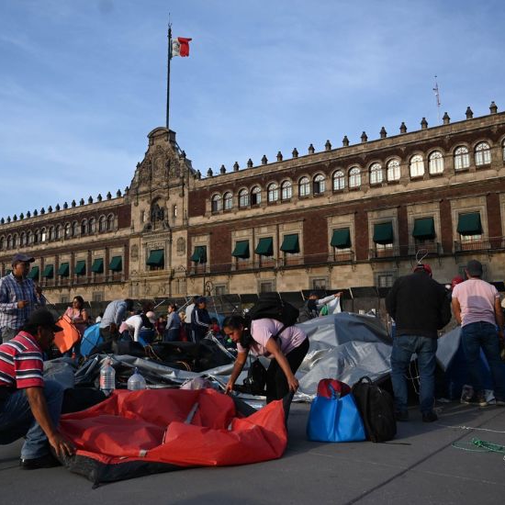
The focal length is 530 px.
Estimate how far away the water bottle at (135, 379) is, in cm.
620.3
